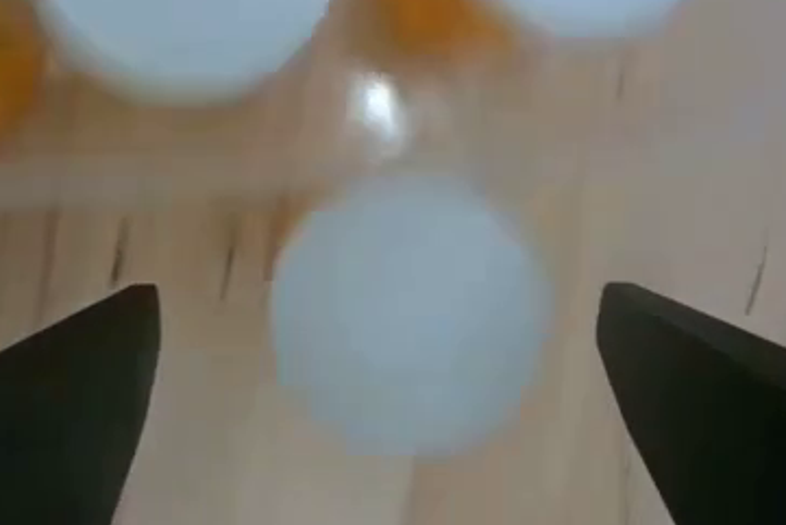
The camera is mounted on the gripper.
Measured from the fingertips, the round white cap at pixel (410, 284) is 0.6 centimetres away.
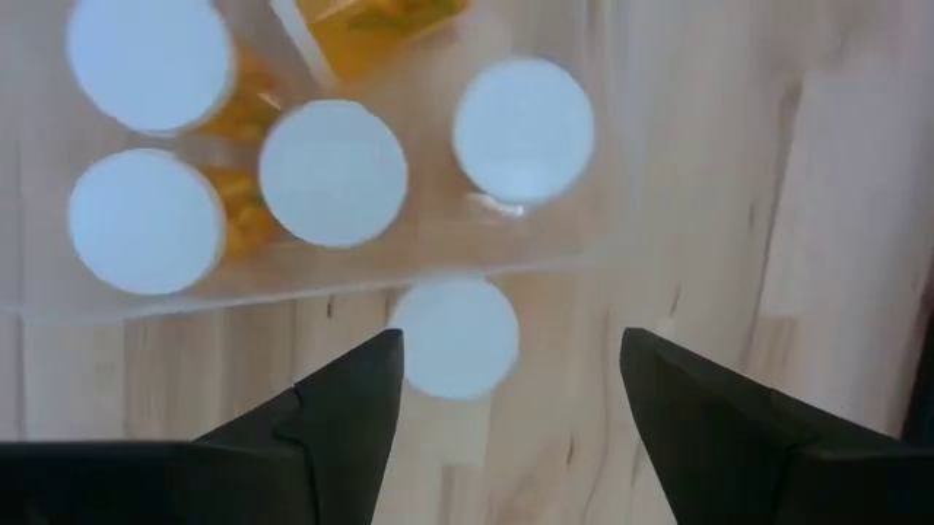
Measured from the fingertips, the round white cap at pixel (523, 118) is 7.6 centimetres away.
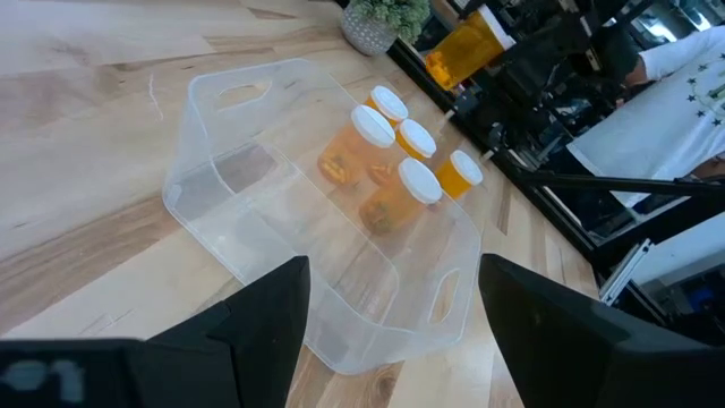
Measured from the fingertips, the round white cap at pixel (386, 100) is 29.4 centimetres away.
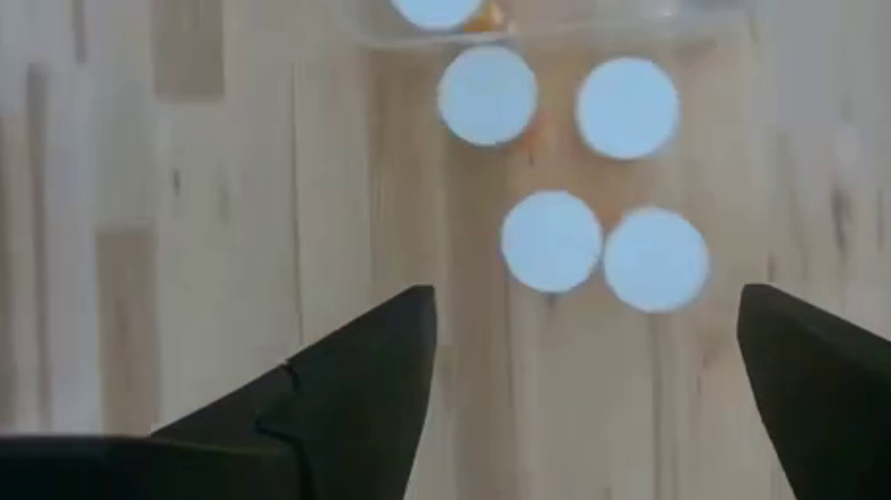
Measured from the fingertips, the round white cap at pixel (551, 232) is 17.5 centimetres away.
